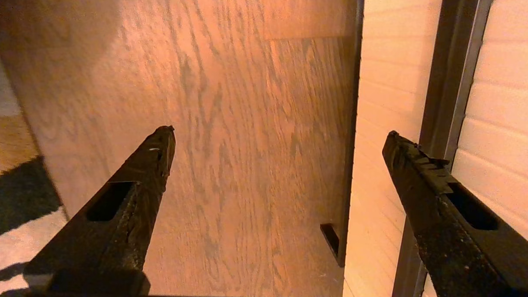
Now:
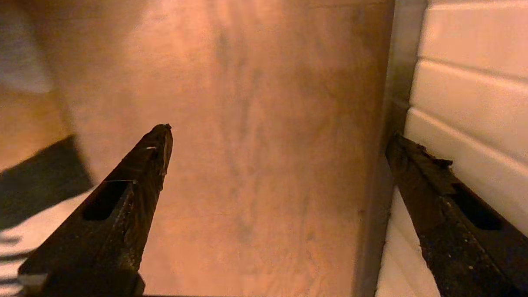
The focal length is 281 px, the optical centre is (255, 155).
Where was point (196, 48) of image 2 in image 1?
[160, 75]
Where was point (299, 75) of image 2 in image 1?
[257, 99]
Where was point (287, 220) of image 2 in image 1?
[252, 235]
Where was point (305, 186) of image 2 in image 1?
[268, 202]
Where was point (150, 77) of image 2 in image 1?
[117, 101]
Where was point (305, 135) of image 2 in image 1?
[265, 154]
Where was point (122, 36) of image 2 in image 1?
[91, 64]
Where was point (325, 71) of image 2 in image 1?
[280, 95]
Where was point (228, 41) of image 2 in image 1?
[191, 69]
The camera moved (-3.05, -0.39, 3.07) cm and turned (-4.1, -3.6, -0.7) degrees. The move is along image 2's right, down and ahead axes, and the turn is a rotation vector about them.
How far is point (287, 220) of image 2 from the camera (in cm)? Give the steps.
Match in image 1: (252, 235)
Lens distortion: small
With the camera's turn undone = (252, 235) rotated by (4.1, 3.6, 0.7) degrees = (269, 214)
Parallax in x = 269 − 287 = -18 px
Pixels from centre = 269 − 255 = 14 px
Depth = (focal length × move right − pixels from centre × move ahead) / parallax = (281 × (-3.05) − 14 × 3.07) / (-18) = (-857.05 − 42.98) / (-18) = -900.03 / (-18) = 50.0 cm
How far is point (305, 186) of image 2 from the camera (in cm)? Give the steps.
Match in image 1: (268, 202)
Lens distortion: small
With the camera's turn undone = (268, 202) rotated by (4.1, 3.6, 0.7) degrees = (285, 182)
Parallax in x = 285 − 305 = -20 px
Pixels from centre = 285 − 255 = 30 px
Depth = (focal length × move right − pixels from centre × move ahead) / parallax = (281 × (-3.05) − 30 × 3.07) / (-20) = (-857.05 − 92.1) / (-20) = -949.15 / (-20) = 47.5 cm
